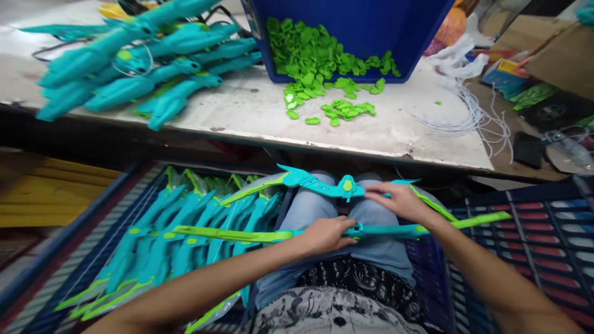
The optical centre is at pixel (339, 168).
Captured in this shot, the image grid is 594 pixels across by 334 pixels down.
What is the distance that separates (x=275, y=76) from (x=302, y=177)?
15.85 inches

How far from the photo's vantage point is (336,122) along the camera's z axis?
404mm

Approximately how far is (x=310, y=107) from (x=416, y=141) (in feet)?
1.074

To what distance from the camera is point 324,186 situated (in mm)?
409

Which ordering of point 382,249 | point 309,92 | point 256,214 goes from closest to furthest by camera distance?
point 382,249 → point 309,92 → point 256,214

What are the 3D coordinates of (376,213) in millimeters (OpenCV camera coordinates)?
(101, 165, 403)

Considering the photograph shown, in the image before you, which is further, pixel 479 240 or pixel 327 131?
pixel 479 240

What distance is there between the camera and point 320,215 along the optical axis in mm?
401

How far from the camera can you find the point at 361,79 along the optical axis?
1.660 ft

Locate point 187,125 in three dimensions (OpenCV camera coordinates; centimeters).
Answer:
(-36.7, -13.4, 35.3)

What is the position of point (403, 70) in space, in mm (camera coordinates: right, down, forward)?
(226, -454, 526)

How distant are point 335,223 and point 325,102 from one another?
0.434 metres

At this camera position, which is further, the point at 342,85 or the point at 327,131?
the point at 342,85

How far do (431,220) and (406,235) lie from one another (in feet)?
0.535

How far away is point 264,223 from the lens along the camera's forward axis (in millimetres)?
630

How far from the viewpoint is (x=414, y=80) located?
0.547 meters

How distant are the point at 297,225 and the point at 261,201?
11.09 inches

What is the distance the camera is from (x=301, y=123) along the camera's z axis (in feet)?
1.283

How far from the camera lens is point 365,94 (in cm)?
48.4

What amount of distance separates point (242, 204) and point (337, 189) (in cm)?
46.3

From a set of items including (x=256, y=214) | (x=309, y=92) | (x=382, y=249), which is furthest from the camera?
(x=256, y=214)

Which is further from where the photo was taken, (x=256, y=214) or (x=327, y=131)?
(x=256, y=214)

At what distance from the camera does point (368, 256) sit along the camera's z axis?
34.9cm
